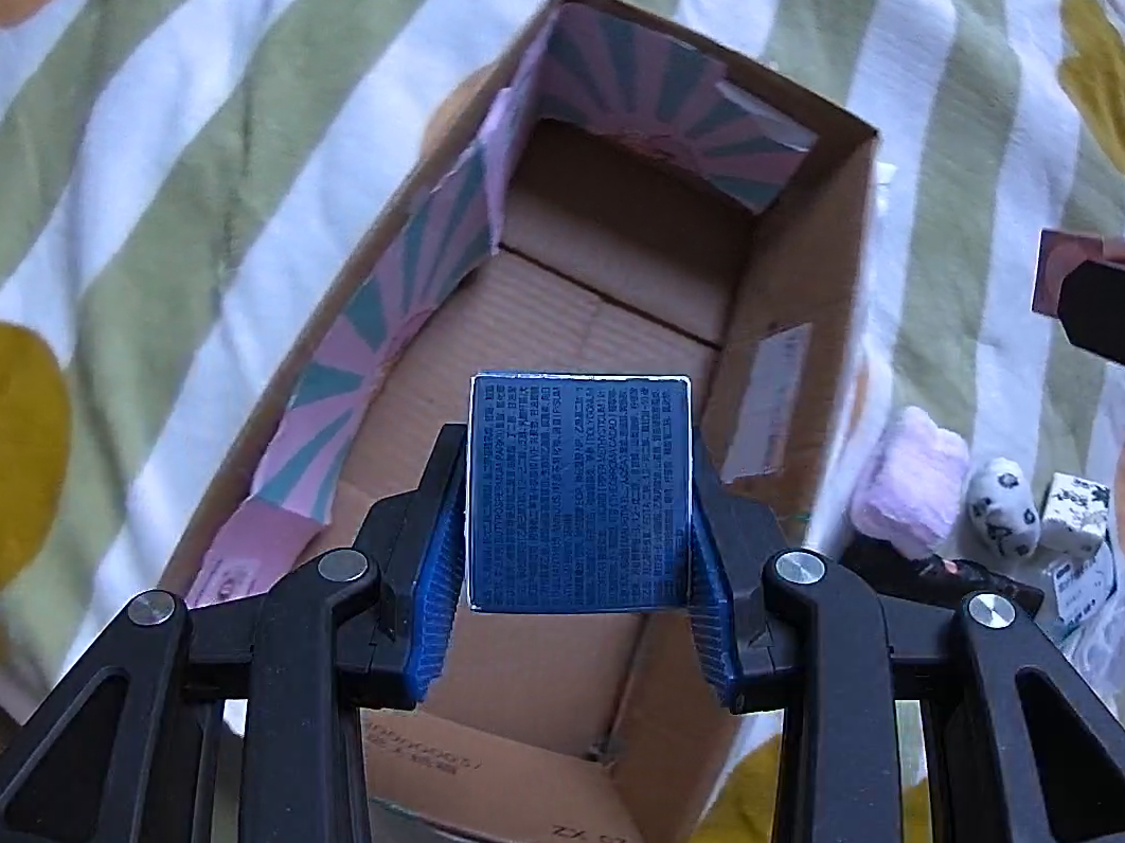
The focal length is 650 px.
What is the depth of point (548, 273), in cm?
31.8
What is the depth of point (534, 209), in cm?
32.9
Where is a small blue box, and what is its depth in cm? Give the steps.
Position in the image: (574, 466)
Edge pixels: (577, 612), (581, 376)
Size in the image = √((581 - 577)² + (612 - 376)²) = 236 px
Physical size ≈ 3.8 cm
Depth = focal length · physical size / size in the image = 650 · 3.8 / 236 = 10.5 cm
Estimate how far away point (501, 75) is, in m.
0.252
